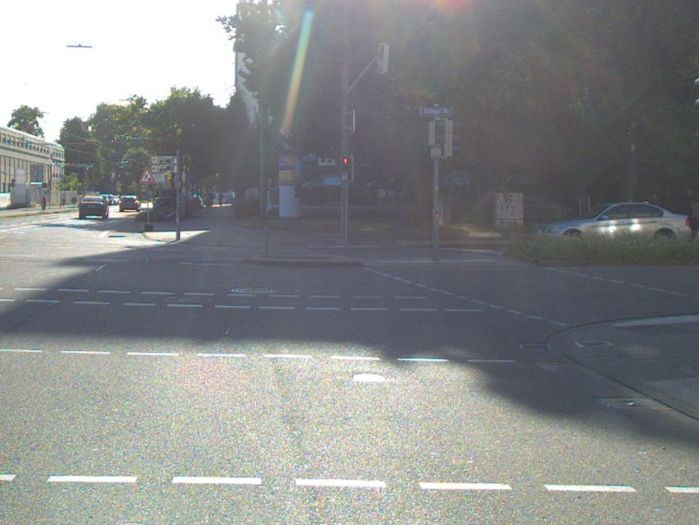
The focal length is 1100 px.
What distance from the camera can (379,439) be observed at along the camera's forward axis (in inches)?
296

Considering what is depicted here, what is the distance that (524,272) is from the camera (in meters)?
23.0

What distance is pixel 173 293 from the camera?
1788 centimetres

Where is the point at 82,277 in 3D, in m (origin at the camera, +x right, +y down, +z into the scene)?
(-4.99, 0.27, 20.36)

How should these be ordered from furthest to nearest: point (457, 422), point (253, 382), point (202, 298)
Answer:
point (202, 298) → point (253, 382) → point (457, 422)

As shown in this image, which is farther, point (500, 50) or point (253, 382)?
point (500, 50)

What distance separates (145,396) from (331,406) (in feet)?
4.92

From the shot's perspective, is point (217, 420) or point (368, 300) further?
point (368, 300)

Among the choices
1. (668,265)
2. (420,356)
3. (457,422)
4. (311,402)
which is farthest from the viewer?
(668,265)

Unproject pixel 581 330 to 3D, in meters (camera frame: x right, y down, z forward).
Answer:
(2.90, 0.80, 14.19)

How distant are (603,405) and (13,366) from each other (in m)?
5.23

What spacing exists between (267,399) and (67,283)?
36.2ft

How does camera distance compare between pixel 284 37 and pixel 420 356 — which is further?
pixel 284 37

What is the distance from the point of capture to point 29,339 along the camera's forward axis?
39.4 ft

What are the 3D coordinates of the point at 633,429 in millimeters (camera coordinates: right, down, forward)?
(2033, 1135, 8194)

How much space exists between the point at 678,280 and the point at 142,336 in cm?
1233

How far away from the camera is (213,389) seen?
9357 mm

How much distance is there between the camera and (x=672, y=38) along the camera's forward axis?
4368cm

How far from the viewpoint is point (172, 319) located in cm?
1442

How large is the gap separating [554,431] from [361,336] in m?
5.35

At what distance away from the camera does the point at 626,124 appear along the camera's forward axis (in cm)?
5303

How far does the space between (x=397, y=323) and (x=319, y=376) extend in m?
4.64

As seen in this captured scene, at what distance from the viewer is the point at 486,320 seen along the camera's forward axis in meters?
15.1
